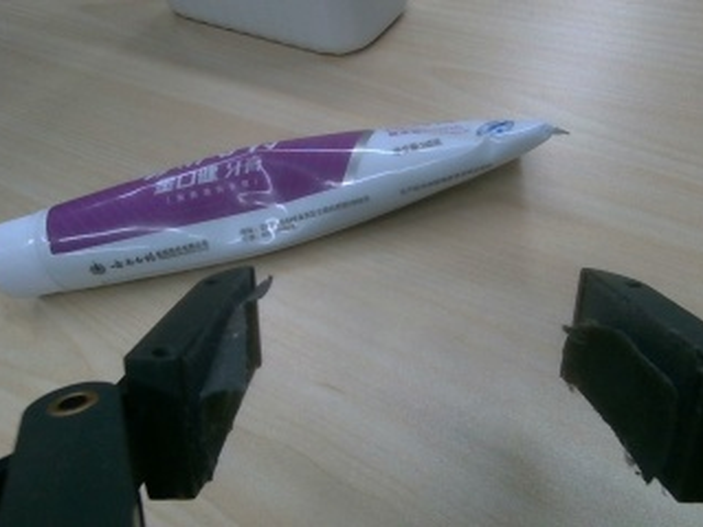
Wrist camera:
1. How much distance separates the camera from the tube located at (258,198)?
16.3 centimetres.
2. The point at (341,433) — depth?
13.7 centimetres.
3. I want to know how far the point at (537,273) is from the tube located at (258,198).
9.7 centimetres.
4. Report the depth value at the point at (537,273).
15.9 centimetres.
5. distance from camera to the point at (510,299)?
15.5 centimetres.
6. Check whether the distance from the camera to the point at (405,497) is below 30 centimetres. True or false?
True.
